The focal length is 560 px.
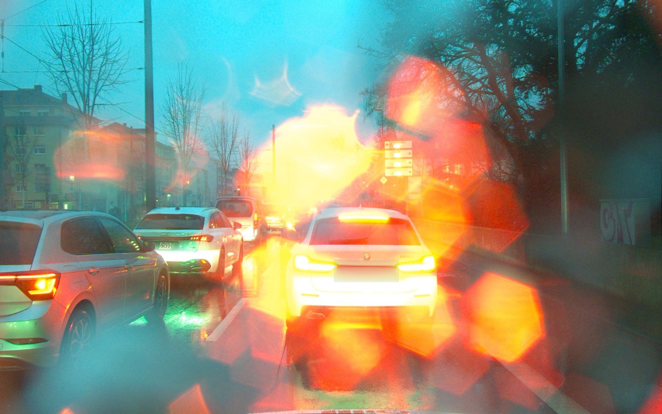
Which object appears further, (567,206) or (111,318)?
(567,206)

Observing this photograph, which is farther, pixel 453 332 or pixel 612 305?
pixel 612 305

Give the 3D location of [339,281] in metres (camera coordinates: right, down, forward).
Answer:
(0.03, 0.81, 6.10)

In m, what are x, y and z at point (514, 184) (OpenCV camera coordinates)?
(6.33, -0.64, 19.78)

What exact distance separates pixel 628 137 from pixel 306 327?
6630 mm

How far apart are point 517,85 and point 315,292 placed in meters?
11.3

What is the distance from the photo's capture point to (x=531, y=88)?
1479cm

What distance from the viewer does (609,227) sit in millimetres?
11204

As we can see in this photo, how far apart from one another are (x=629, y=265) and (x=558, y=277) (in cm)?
260

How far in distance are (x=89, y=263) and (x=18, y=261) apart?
30.3 inches

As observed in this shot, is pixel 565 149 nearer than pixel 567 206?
No

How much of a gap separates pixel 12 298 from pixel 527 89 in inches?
529

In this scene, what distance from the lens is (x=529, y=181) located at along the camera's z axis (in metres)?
16.2

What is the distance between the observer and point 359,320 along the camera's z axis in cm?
603

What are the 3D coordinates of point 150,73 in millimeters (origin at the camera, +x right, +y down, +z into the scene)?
(-6317, -4211, 18940)

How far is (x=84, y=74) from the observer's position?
1390cm

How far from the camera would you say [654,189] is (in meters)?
13.2

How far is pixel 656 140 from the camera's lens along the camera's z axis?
30.1ft

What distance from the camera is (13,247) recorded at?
4.34 m

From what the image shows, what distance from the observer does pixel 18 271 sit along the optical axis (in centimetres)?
434

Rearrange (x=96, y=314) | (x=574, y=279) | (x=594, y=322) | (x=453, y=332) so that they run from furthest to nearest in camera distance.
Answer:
(x=574, y=279) > (x=594, y=322) > (x=453, y=332) > (x=96, y=314)

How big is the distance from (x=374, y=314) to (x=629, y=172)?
10.6 metres

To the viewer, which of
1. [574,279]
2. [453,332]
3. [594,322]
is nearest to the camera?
[453,332]
